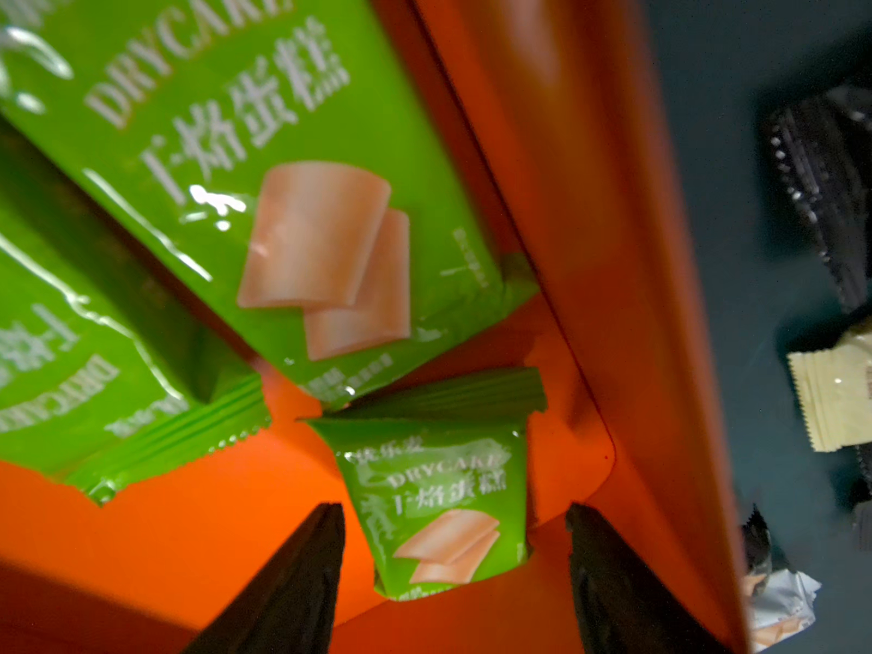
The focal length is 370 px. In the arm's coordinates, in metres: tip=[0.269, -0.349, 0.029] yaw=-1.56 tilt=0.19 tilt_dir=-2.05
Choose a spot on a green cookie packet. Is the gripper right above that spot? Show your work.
Green cookie packet: at (89, 387)
Where the gripper would land: (456, 519)
Offset right in the picture: about -0.060 m
Offset up in the picture: about 0.054 m
Picture right, in the arm's axes = (cos(yaw), sin(yaw)) = (cos(-1.56), sin(-1.56)) = (0.011, -1.000)
Picture up, in the arm's axes = (-sin(yaw), cos(yaw)) = (1.000, 0.011)
Move = offset right * picture right + offset up * picture up = -0.060 * (0.011, -1.000) + 0.054 * (1.000, 0.011) = (0.053, 0.061) m
Target = tip + move = (0.269, -0.349) + (0.053, 0.061) = (0.322, -0.288) m
Length of the move = sqrt(0.053^2 + 0.061^2) = 0.081 m
Lined up (within 0.02 m)? 0.081 >= 0.02, so no
